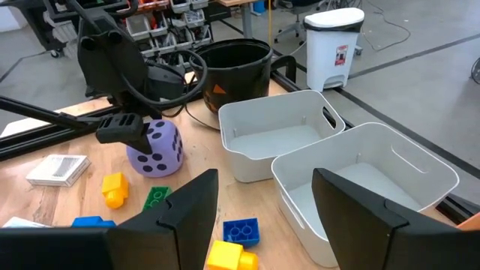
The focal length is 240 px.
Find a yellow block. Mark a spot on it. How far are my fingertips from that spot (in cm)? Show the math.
Where the fingertips would meet: at (264, 178), depth ~ 10.9 cm
Yellow block: at (115, 183), depth ~ 40.3 cm
Ahead = object depth - fingertip depth = 40.3 - 10.9 = 29.4 cm
Right of the fingertips ~ -21.9 cm
Down from the fingertips ~ 5.9 cm
Distance = sqrt(ahead**2 + right**2 + down**2) = sqrt(29.4**2 + (-21.9)**2 + 5.9**2) = 37.1 cm
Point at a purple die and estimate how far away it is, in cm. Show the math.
Position in the image: (155, 165)
Edges: (139, 172), (178, 131)
Size in the image = sqrt((178 - 139)**2 + (172 - 131)**2) = 57 px
Real size ~ 9.9 cm
Depth = focal length * real size / size in the image = 240 * 9.9 / 57 = 41.7 cm
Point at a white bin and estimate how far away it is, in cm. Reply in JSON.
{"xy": [369, 154], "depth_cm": 39.6}
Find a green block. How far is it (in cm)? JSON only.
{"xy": [159, 192], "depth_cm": 39.0}
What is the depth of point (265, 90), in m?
0.531
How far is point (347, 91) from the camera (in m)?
2.161
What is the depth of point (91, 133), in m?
0.581
